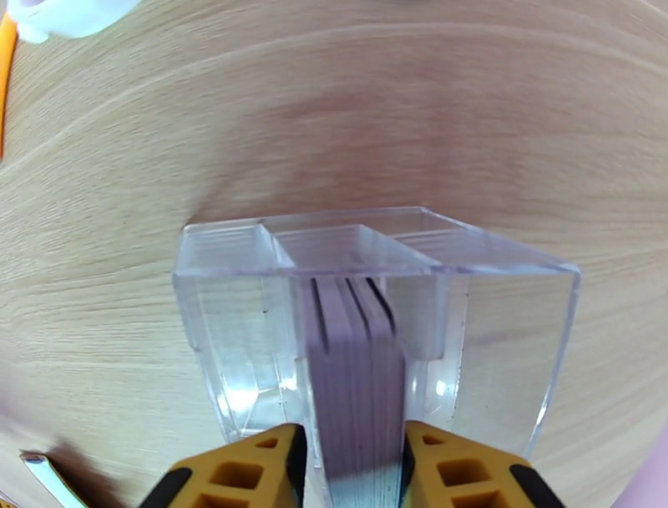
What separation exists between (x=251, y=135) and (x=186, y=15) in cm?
6.1

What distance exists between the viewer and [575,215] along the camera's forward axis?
128 millimetres

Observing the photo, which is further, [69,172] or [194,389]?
[194,389]

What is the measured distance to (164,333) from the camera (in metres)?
0.14

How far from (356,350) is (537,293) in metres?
0.11

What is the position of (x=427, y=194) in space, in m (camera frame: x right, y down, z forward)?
(0.030, -0.025, 0.125)

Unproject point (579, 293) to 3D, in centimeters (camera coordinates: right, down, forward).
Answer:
(11.2, 1.5, 13.9)

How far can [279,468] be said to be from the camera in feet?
0.21

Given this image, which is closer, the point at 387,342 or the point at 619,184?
the point at 387,342

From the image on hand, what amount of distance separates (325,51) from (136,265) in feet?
0.37

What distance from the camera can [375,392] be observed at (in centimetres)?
6.5

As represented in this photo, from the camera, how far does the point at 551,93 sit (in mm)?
112

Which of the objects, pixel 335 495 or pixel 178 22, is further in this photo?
pixel 178 22

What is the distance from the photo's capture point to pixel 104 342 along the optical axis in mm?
141

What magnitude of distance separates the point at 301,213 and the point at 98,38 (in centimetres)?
12.7

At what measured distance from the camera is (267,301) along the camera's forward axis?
12.7 centimetres

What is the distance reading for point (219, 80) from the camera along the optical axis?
108mm

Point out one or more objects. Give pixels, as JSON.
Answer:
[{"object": "clear plastic box", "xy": [225, 335]}]
